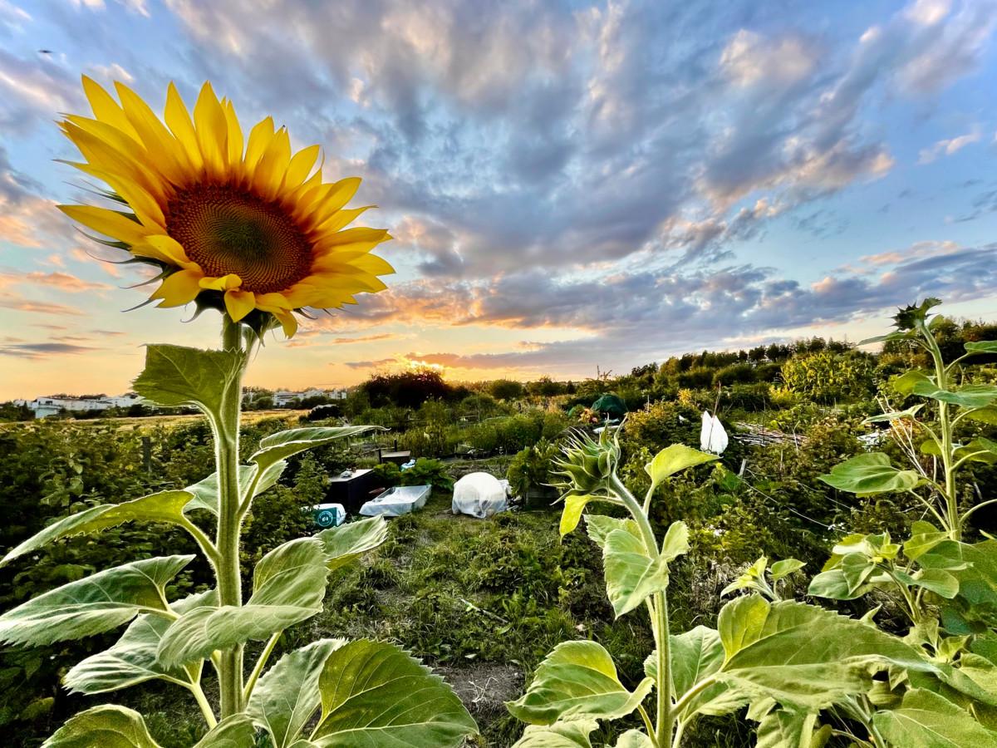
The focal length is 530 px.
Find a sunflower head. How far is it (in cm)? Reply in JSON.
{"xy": [221, 209], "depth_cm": 46.8}
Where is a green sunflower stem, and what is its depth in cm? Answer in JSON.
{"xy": [229, 524], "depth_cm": 41.0}
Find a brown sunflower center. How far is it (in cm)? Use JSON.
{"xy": [239, 236], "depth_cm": 45.6}
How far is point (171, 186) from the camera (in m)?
0.443
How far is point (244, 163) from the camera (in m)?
0.483
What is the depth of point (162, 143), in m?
0.432
